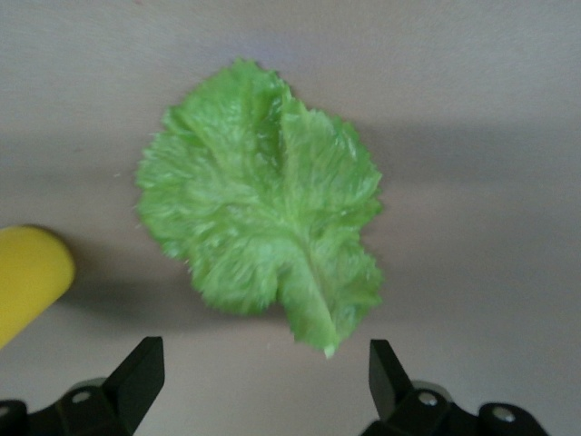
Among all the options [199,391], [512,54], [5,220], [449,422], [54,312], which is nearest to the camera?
[449,422]

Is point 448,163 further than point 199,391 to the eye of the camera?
No

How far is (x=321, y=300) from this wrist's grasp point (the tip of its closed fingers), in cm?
4.0

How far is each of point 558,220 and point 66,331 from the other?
304 mm

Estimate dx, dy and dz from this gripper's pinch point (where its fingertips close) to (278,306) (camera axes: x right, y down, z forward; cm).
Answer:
(0.2, -0.7, 5.1)

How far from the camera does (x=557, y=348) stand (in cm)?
23.1

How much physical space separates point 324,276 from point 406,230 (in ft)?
0.180

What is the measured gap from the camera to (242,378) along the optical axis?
23.5 centimetres

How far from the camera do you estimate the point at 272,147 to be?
0.549 ft

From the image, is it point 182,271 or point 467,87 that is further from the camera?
point 182,271

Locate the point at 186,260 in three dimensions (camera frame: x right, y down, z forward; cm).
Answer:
(-6.1, 2.4, 20.3)

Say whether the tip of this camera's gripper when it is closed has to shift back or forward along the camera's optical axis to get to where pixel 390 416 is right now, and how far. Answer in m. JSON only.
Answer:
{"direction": "back", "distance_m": 0.069}

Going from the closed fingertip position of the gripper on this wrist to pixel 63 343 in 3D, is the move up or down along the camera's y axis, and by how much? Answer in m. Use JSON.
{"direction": "down", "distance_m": 0.020}

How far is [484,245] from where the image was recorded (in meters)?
0.204

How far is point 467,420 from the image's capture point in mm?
101

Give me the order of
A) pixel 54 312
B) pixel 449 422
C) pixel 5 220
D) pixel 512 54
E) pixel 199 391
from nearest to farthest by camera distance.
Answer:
pixel 449 422
pixel 512 54
pixel 5 220
pixel 54 312
pixel 199 391

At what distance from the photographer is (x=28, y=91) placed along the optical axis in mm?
171

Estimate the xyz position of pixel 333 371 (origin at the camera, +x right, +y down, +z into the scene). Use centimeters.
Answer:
(2.7, 10.1, 23.4)

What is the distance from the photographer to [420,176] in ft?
0.622

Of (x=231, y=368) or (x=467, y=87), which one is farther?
(x=231, y=368)

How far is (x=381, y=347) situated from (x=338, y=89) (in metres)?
0.121

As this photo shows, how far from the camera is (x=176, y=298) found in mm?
212

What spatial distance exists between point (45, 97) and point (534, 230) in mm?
272

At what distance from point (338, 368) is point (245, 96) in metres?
0.179

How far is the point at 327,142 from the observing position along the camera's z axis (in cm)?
15.9

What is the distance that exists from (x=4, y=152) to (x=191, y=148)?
0.102 metres

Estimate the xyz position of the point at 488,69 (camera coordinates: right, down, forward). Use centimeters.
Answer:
(9.7, -7.4, 17.2)
